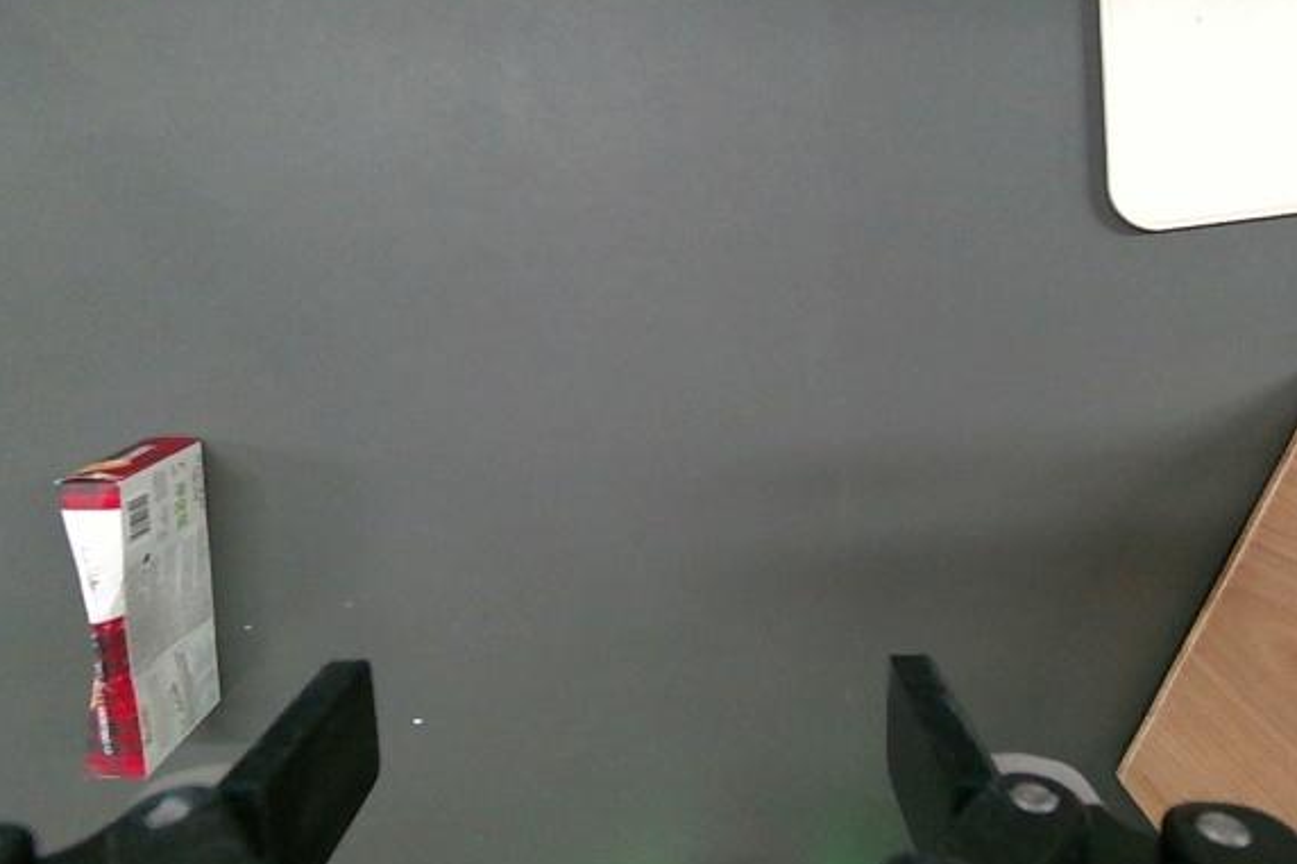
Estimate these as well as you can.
Give the true size of the box along its longest axis.
Options: 14.2cm | 22.4cm
22.4cm
